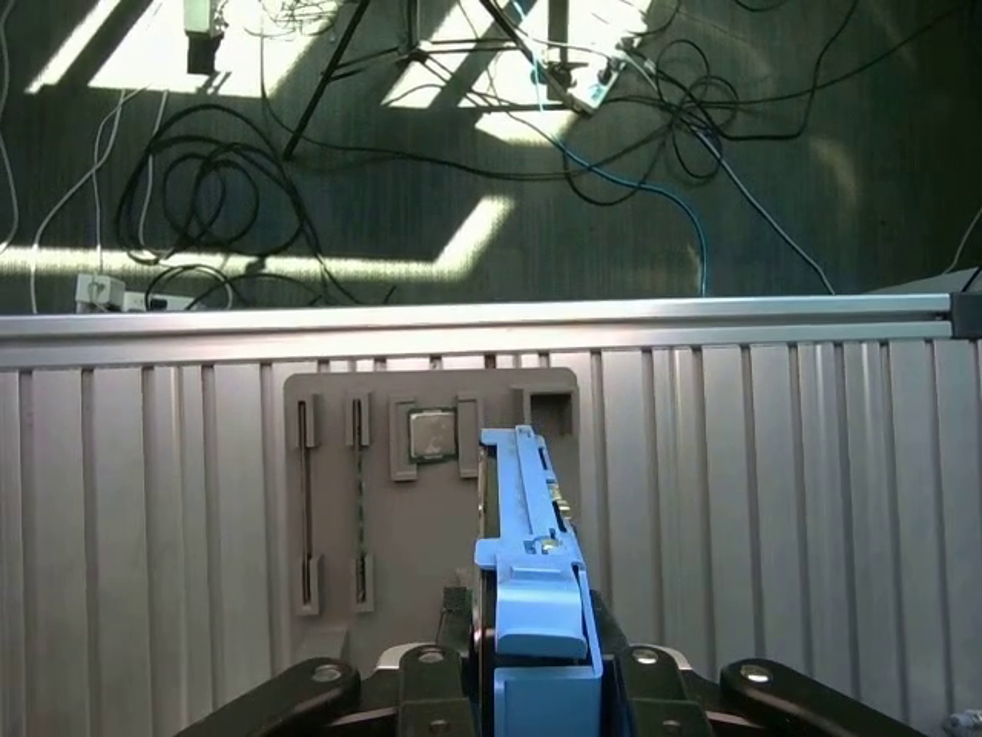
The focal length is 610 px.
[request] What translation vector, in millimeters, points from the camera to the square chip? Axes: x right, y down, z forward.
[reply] (-40, 41, 423)
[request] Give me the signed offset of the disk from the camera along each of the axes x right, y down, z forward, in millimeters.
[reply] (9, 39, 160)
